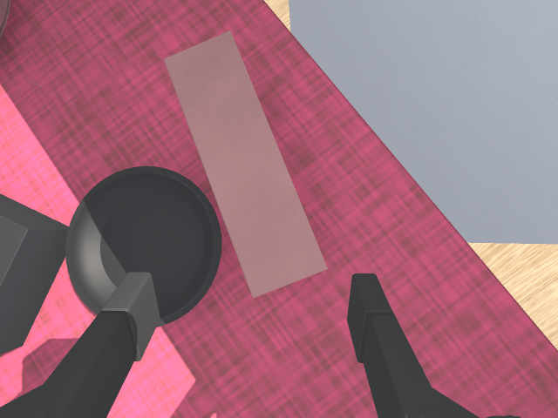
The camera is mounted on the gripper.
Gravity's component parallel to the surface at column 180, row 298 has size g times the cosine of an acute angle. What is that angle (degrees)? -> 52
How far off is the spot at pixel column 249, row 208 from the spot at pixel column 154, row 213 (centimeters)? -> 11
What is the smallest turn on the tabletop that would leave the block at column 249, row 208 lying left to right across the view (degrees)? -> 68
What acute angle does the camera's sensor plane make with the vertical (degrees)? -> 83
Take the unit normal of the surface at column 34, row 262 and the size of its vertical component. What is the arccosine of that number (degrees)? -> 90
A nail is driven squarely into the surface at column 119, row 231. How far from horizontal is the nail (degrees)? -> 90
